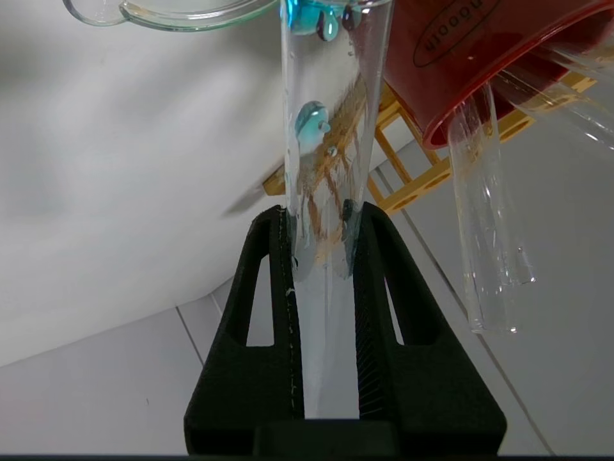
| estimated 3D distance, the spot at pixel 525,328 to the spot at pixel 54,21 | 51.8 cm |
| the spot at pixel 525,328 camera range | 48.7 cm |
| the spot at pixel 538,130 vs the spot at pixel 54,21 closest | The spot at pixel 54,21 |
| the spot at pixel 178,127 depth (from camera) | 23.8 cm |
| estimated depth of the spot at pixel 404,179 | 35.7 cm |
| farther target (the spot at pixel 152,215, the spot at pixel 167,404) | The spot at pixel 167,404 |
